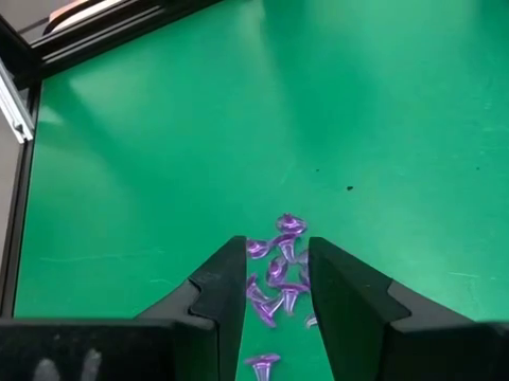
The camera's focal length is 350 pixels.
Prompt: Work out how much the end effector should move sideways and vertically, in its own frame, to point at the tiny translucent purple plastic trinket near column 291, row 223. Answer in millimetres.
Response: right: 26, down: 62

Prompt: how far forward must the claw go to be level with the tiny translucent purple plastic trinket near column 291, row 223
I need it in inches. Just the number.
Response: 5.9

